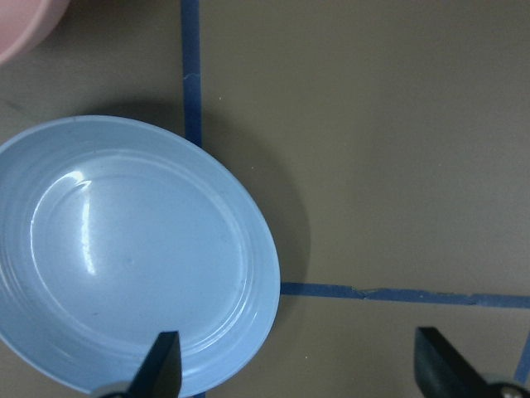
What is the separation between the fingertips and the blue plate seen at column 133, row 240?
13.7 cm
